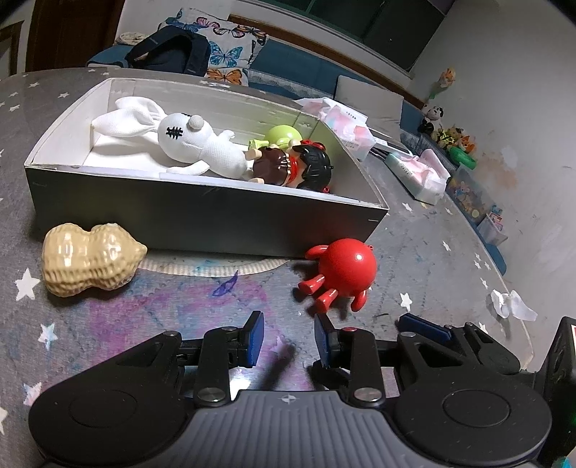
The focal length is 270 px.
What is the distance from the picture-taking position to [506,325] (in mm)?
352

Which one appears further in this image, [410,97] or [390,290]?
[410,97]

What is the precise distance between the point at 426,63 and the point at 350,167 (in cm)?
310.0

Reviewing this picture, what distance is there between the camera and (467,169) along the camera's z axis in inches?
67.19

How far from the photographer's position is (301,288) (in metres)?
0.210

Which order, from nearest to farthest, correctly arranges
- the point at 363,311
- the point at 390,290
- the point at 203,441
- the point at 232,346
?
the point at 203,441 < the point at 232,346 < the point at 363,311 < the point at 390,290

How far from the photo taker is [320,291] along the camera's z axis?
22.1cm

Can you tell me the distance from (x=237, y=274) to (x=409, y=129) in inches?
97.62

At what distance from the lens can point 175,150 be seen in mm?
232

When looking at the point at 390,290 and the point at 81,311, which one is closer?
the point at 81,311

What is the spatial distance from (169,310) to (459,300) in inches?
14.21

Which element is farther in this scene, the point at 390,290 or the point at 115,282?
the point at 390,290

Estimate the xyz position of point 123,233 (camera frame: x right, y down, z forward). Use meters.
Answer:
(-0.107, -0.013, 0.147)

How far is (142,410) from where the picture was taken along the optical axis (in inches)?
1.90

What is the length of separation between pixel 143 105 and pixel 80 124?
0.277ft

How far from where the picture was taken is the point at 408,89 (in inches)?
95.22

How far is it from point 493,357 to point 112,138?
17.23 inches

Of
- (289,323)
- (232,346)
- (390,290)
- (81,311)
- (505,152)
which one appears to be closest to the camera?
(232,346)

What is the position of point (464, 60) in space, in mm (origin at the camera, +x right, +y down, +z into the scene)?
(1732, -1912, 1687)

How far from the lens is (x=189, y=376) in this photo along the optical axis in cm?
14.6

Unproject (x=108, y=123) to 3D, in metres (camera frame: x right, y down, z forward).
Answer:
(-0.182, -0.130, 0.199)

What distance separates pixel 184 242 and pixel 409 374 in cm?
16.9

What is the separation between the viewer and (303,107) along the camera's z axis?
16.43 inches
